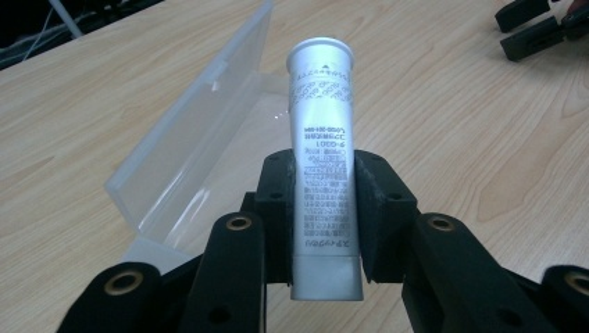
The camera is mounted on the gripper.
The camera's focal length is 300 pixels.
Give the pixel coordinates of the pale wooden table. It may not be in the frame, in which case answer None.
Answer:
(x=450, y=125)
